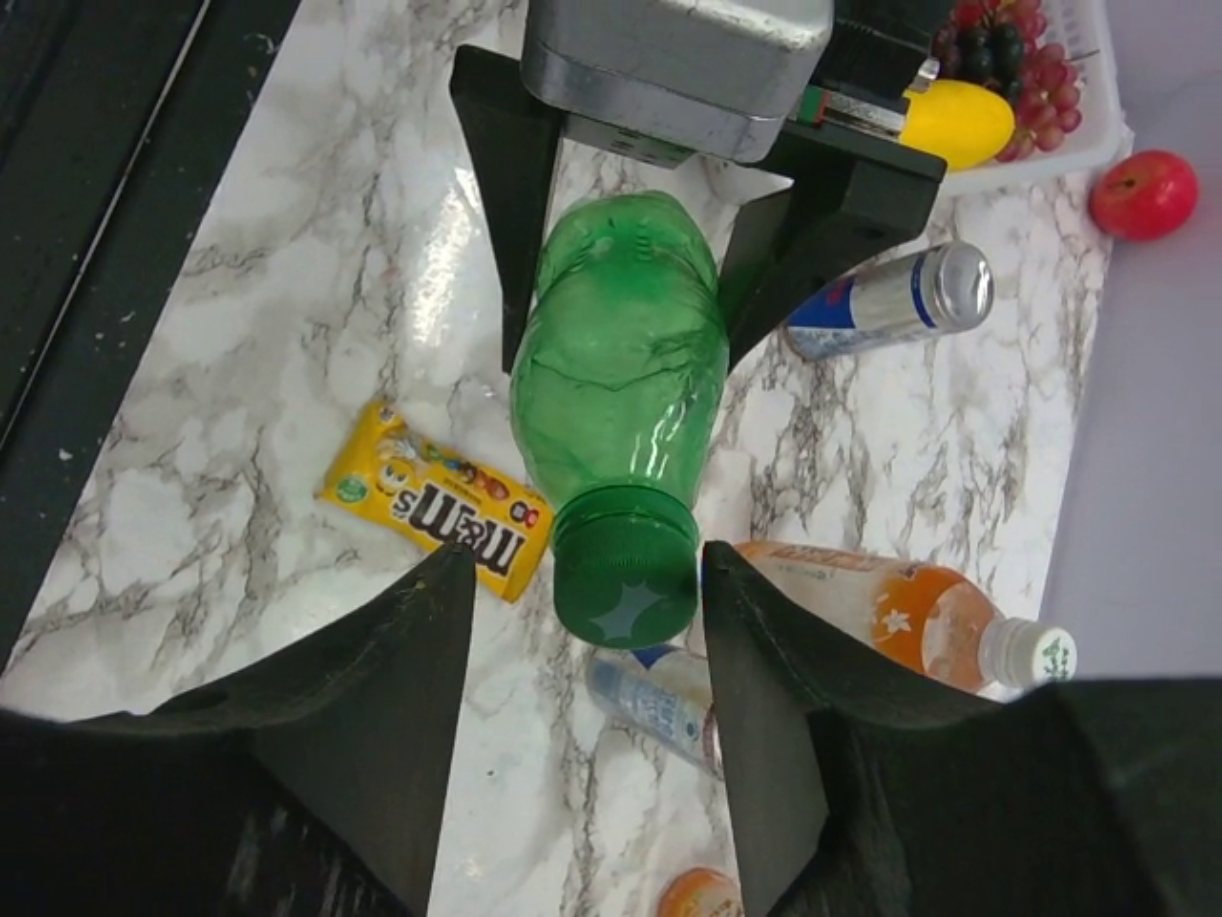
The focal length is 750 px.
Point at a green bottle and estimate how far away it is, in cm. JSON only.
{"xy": [625, 354], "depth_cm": 18.0}
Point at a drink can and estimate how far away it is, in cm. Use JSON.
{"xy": [927, 295], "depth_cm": 42.4}
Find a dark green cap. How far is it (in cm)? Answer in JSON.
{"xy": [625, 539], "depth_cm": 14.8}
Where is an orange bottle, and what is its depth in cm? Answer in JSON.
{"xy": [919, 612], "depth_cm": 35.0}
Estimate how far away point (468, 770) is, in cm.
42.5
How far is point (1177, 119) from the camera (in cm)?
73.0
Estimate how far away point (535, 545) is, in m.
0.43
